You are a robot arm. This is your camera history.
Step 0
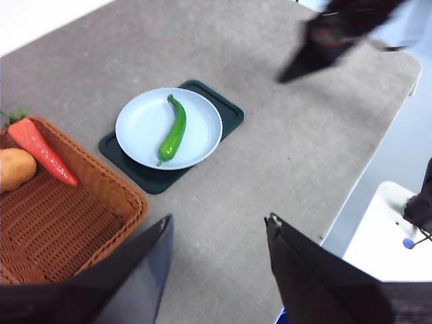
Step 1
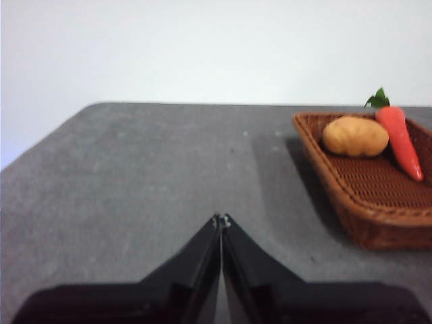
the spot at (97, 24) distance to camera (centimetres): 66.1
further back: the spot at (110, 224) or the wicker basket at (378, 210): spot at (110, 224)
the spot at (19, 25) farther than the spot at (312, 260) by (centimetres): 35.6
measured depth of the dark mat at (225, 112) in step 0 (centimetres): 64.7
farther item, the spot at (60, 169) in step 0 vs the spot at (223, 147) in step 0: spot at (223, 147) in step 0
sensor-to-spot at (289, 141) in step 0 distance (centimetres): 62.2
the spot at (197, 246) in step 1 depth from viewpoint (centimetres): 10.0
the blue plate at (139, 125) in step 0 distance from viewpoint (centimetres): 61.1
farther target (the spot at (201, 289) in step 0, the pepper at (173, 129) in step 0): pepper at (173, 129) in step 0
